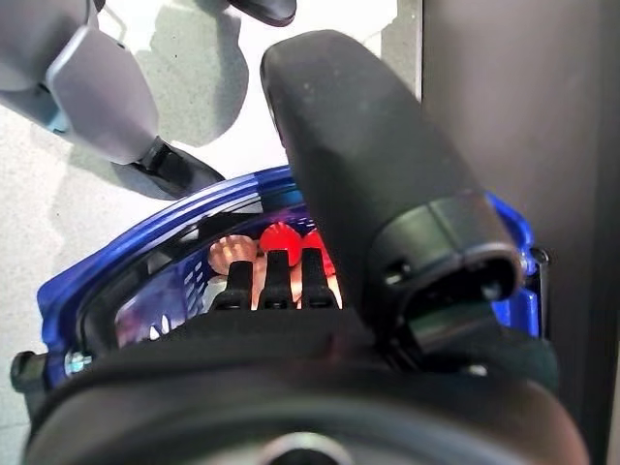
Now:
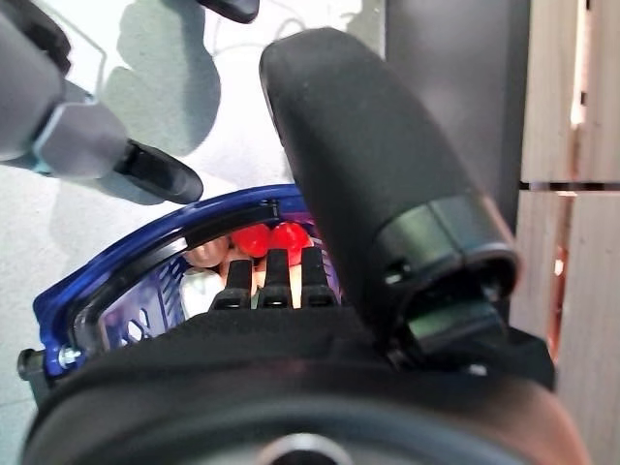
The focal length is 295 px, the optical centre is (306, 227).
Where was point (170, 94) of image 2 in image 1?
[202, 96]
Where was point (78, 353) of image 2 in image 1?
[89, 359]
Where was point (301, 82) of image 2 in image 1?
on the gripper
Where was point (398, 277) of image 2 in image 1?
on the gripper
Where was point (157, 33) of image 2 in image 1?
[192, 36]
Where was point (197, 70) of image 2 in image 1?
[230, 72]
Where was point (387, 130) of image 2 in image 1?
on the gripper
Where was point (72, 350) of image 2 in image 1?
[80, 355]
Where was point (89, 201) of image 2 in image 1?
[113, 205]
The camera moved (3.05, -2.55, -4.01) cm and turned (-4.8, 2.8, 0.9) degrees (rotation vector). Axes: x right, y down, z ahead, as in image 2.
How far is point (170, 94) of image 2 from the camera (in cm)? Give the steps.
Match in image 1: (202, 96)
Lens distortion: small
With the camera's turn undone = (202, 96) rotated by (4.8, -2.8, -0.9) degrees = (178, 64)
Parallax in y = 64 - 94 = -30 px
Pixels from centre = 64 - 227 = -163 px
Depth = (focal length * move down - pixels from centre * move ahead) / parallax = (295 * (-2.55) - (-163) * (-4.01)) / (-30) = (-752.25 - 653.63) / (-30) = -1405.88 / (-30) = 46.9 cm
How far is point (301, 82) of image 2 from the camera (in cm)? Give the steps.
Match in image 1: it moves with the camera, so can't triangulate
Estimated depth ~ 7.4 cm
